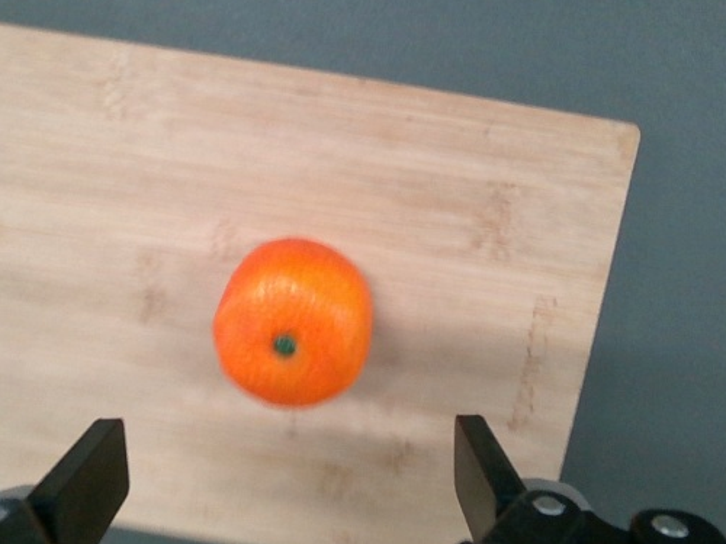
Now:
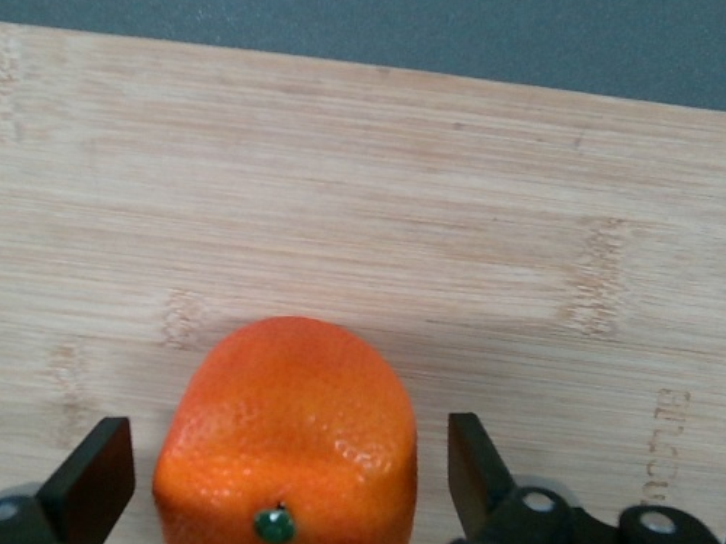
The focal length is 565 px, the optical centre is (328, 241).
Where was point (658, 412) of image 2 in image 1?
[535, 313]
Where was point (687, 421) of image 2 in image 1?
[554, 320]
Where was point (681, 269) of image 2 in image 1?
[553, 218]
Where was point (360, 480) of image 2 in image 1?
[335, 322]
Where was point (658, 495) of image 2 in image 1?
[534, 370]
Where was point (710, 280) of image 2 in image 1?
[572, 226]
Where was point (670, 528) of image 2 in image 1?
on the gripper
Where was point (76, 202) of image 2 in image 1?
[158, 161]
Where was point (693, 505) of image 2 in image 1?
[558, 377]
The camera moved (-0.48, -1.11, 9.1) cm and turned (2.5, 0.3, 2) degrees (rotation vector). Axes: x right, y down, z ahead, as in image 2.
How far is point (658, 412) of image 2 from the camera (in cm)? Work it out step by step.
Match in image 1: (535, 313)
Lens distortion: small
Corrected for the turn = (535, 313) rotated by (-2.5, -0.3, -2) degrees = (536, 331)
Parallax in x = 536 − 658 = -122 px
Pixels from centre = 536 − 328 = 208 px
Depth = (focal length × move right − pixels from centre × move ahead) ÷ parallax = (565 × (-0.48) − 208 × 9.1) ÷ (-122) = (-271.2 − 1892.8) ÷ (-122) = -2164 ÷ (-122) = 17.7 cm
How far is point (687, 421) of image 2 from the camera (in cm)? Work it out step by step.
Match in image 1: (554, 320)
Lens distortion: small
Corrected for the turn = (554, 320) rotated by (-2.5, -0.3, -2) degrees = (555, 337)
Parallax in x = 555 − 687 = -132 px
Pixels from centre = 555 − 328 = 227 px
Depth = (focal length × move right − pixels from centre × move ahead) ÷ parallax = (565 × (-0.48) − 227 × 9.1) ÷ (-132) = (-271.2 − 2065.7) ÷ (-132) = -2336.9 ÷ (-132) = 17.7 cm
